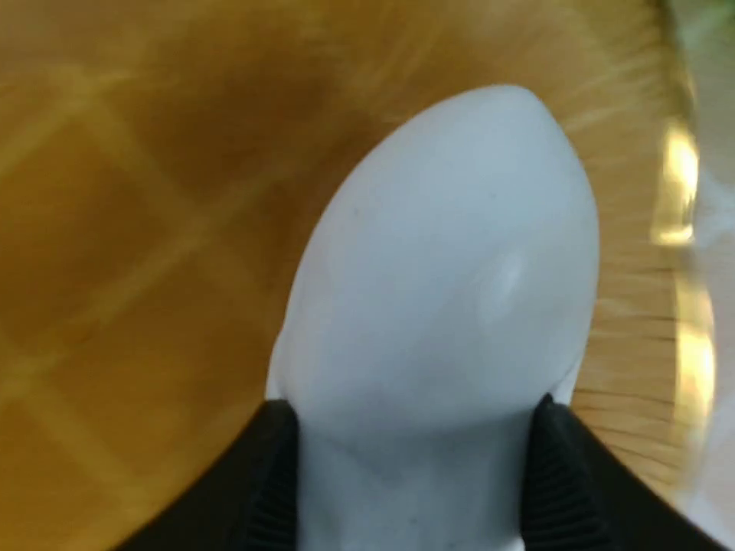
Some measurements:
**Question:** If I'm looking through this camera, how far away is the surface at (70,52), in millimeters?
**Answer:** 146 mm.

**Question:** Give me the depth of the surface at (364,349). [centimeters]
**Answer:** 10.2 cm.

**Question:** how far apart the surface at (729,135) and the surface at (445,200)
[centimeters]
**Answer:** 10.4 cm.

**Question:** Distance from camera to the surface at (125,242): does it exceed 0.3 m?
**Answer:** No.

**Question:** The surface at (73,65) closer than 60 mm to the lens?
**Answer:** No.

